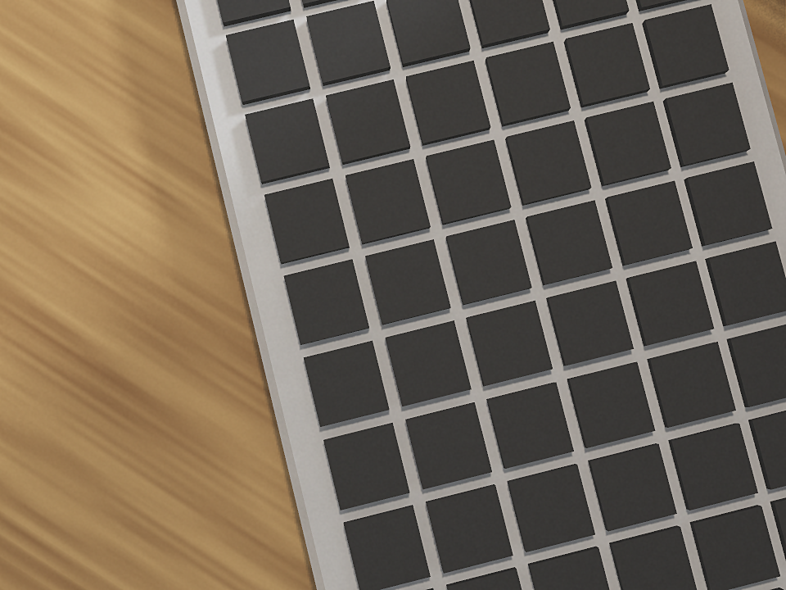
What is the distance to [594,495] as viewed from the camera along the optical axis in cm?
26.7

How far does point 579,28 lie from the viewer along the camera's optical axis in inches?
10.85

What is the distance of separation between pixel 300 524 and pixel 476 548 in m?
0.044

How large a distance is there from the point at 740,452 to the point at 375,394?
0.083m

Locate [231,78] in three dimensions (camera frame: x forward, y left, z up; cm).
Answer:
(27.2, 3.7, 5.0)

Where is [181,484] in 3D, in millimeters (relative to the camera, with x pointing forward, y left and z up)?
(279, 50, -45)

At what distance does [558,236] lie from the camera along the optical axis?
26.8 centimetres

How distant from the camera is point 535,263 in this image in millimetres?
271

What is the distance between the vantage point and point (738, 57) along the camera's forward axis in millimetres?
276

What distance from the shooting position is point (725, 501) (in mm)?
265

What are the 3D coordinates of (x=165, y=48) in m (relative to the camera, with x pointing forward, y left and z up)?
(0.287, 0.055, 0.060)

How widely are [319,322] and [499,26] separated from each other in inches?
3.14

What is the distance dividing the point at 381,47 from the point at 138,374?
0.314 feet

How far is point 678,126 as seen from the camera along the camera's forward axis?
27.1 centimetres

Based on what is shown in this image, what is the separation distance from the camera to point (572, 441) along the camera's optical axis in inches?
10.54

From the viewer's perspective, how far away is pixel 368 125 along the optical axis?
269 mm

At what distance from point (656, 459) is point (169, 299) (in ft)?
0.392

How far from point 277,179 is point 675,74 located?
0.095 meters
